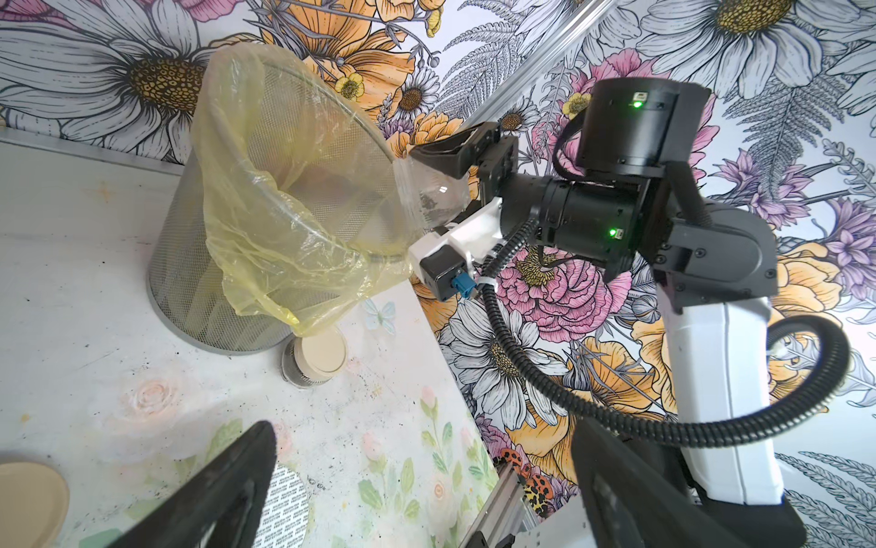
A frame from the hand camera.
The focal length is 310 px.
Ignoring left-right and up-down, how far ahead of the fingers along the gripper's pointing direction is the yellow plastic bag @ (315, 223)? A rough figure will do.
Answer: Only counting the approach direction, the yellow plastic bag @ (315, 223) is forward of the fingertip plane by 7 in.
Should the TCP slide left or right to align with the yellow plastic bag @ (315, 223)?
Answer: Relative to my fingers, the yellow plastic bag @ (315, 223) is on my left.
